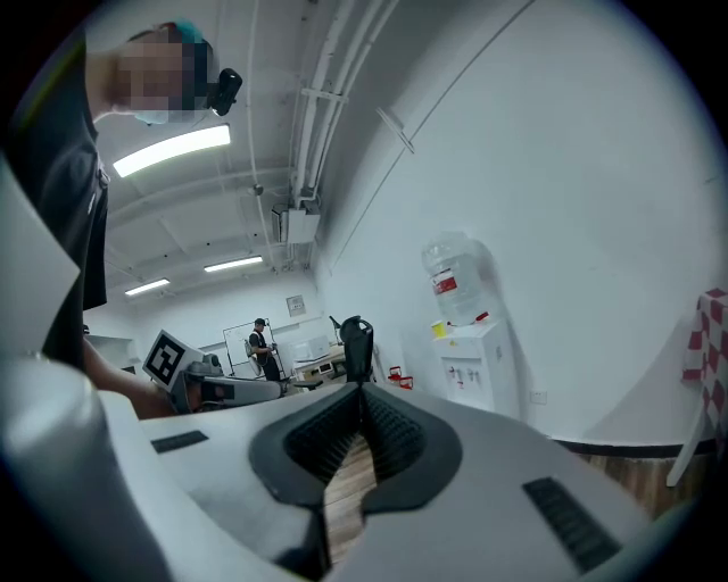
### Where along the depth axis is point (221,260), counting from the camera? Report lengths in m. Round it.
3.02

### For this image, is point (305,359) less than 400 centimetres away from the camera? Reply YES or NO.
YES.

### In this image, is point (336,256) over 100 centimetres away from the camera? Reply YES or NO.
YES.

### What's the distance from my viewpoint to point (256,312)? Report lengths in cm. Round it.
384

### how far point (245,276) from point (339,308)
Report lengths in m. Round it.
2.76

